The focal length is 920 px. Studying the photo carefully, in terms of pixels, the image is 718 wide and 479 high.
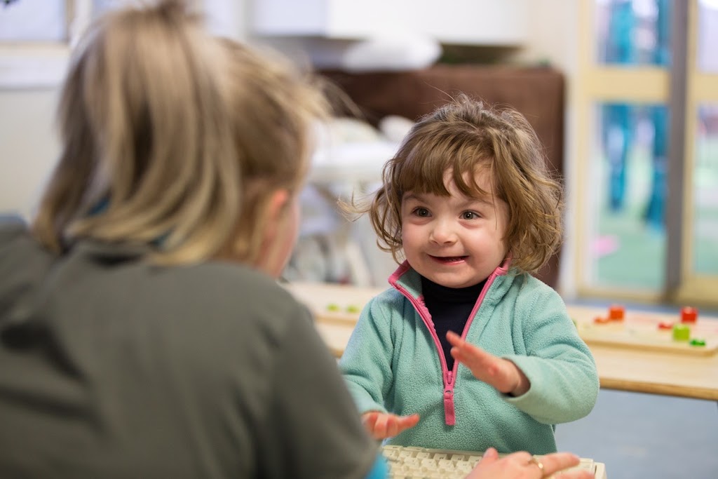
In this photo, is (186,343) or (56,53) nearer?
(186,343)

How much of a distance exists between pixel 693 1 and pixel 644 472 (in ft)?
7.16

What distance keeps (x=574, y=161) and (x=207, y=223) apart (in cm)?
350

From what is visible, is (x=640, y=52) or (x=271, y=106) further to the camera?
(x=640, y=52)

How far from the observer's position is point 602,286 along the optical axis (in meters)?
4.15

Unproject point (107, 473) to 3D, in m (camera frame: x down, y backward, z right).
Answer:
(0.16, -0.61, -0.17)

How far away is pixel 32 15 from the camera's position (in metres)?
2.76

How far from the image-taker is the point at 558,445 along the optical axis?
2418mm

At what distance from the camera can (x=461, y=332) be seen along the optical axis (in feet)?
3.84

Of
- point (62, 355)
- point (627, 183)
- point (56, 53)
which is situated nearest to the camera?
point (62, 355)

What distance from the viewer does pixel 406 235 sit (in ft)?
3.83

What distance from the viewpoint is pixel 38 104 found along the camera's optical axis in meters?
2.74

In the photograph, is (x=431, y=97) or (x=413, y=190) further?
(x=431, y=97)

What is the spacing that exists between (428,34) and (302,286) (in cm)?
197

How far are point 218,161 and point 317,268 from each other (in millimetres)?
2753

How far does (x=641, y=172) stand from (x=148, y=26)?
12.7ft

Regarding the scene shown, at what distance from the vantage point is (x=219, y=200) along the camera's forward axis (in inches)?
26.6

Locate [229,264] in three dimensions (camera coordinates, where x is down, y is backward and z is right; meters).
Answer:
(0.02, -0.67, -0.09)

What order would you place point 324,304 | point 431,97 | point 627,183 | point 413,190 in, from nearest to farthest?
1. point 413,190
2. point 324,304
3. point 431,97
4. point 627,183

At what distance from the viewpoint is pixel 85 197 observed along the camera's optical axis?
2.31 feet

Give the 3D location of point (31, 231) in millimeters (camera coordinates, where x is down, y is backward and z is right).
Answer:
(-6, -725, -257)

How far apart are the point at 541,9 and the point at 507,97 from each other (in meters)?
0.71

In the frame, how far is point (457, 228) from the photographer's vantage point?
1.14m
